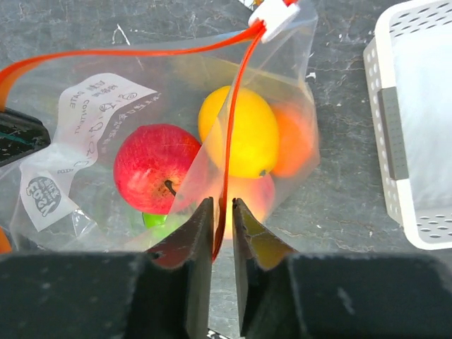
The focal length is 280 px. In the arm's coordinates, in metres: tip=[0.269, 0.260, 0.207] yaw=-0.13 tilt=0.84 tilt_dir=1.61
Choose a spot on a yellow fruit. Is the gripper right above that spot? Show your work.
Yellow fruit: at (255, 145)
Spot straight below the gripper: (253, 174)
Offset right in the picture ≈ 0.010 m
Offset up in the picture ≈ 0.033 m
Picture right, in the arm's axes = (cos(yaw), sin(yaw)) = (cos(-0.13), sin(-0.13)) = (0.992, -0.130)
Picture up, in the arm's axes = (-sin(yaw), cos(yaw)) = (0.130, 0.992)
Move = offset right × picture right + offset up × picture up = 0.010 × (0.992, -0.130) + 0.033 × (0.130, 0.992) = (0.014, 0.031) m
Goal = tip + move = (0.269, 0.260) + (0.014, 0.031) = (0.283, 0.291) m
Distance to move = √(0.014² + 0.031²) = 0.034 m
Lined up (within 0.02 m)? 0.034 ≥ 0.02, so no
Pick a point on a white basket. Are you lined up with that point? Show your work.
White basket: at (427, 225)
Spot straight below the gripper: (253, 174)
Offset right in the picture ≈ 0.175 m
Offset up in the picture ≈ -0.046 m
Picture right, in the arm's axes = (cos(yaw), sin(yaw)) = (cos(-0.13), sin(-0.13)) = (0.992, -0.130)
Picture up, in the arm's axes = (-sin(yaw), cos(yaw)) = (0.130, 0.992)
Move = offset right × picture right + offset up × picture up = 0.175 × (0.992, -0.130) + (-0.046) × (0.130, 0.992) = (0.168, -0.068) m
Goal = tip + move = (0.269, 0.260) + (0.168, -0.068) = (0.437, 0.192) m
Distance to move = √(0.168² + (-0.068)²) = 0.181 m
Lined up (within 0.02 m)? 0.181 ≥ 0.02, so no
